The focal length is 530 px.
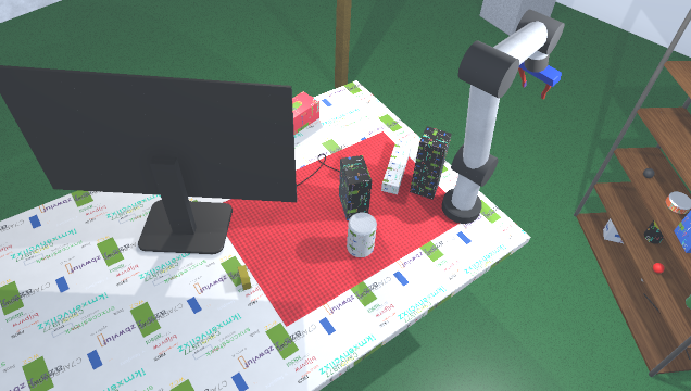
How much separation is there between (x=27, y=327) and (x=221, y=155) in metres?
0.590

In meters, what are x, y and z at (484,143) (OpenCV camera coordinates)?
(0.338, -0.126, 1.266)

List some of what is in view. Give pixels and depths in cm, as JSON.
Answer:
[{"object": "box", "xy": [397, 166], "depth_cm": 161.0}, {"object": "monitor", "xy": [159, 143], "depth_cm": 123.7}]

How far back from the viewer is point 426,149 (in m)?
1.440

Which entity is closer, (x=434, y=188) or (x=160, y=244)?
(x=160, y=244)

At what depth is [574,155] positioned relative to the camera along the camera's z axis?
2.689m

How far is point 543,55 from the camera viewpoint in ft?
4.477

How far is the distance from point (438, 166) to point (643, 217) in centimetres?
120.5

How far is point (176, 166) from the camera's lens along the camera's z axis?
126.8 cm

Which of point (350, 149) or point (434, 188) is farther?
point (350, 149)

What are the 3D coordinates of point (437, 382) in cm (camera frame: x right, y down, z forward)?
(33.0, 67.0, 190.8)

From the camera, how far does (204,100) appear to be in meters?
1.131

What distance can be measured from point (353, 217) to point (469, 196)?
1.114 ft

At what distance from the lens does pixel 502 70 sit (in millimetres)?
1022

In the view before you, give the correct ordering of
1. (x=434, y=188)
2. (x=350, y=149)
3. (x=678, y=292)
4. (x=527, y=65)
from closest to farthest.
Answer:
1. (x=527, y=65)
2. (x=434, y=188)
3. (x=350, y=149)
4. (x=678, y=292)

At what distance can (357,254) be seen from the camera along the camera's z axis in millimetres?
1423

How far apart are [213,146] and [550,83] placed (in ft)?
2.990

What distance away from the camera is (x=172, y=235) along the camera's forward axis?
1454mm
